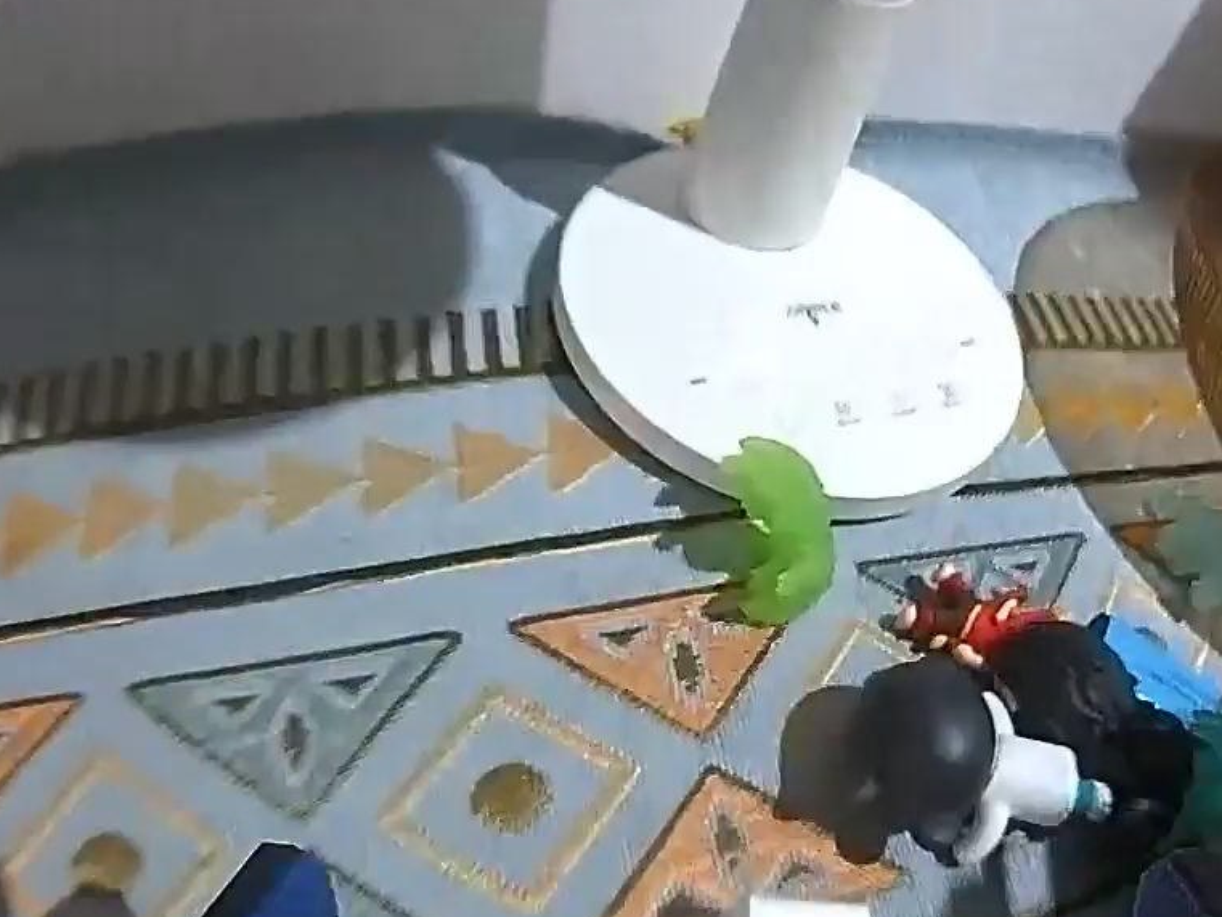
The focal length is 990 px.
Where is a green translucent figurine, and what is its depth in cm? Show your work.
Position in the image: (786, 569)
Opposite edges: (772, 440), (789, 622)
Span in the image = sqrt((789 - 772)^2 + (622 - 440)^2) = 183 px
Physical span ≈ 4.9 cm
Distance from the camera = focal length * physical span / span in the image = 990 * 4.9 / 183 = 26.5 cm
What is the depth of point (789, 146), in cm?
28.0
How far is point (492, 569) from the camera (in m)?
0.255
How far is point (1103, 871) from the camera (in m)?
0.257
